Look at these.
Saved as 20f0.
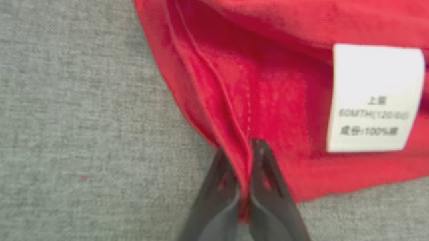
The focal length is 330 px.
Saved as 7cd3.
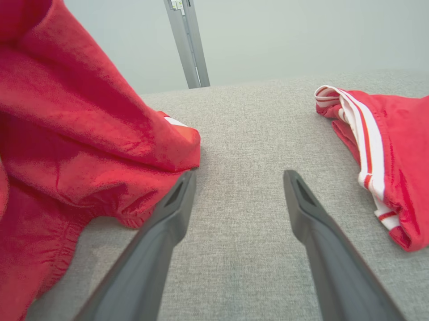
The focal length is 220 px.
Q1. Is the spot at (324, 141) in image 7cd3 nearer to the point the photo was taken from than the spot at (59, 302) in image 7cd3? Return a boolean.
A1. False

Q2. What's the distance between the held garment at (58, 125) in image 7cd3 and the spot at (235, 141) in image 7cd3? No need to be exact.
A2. Estimated: 16 centimeters.

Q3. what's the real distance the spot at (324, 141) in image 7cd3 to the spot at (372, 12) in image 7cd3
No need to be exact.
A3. Looks like 58 centimeters.

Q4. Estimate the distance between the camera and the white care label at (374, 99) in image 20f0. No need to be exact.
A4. Roughly 9 centimeters.

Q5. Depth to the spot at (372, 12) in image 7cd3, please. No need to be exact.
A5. Close to 54 centimeters.

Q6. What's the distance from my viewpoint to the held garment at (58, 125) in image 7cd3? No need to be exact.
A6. About 12 centimeters from the camera.

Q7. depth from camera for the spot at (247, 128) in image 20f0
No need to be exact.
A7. Looks like 10 centimeters.

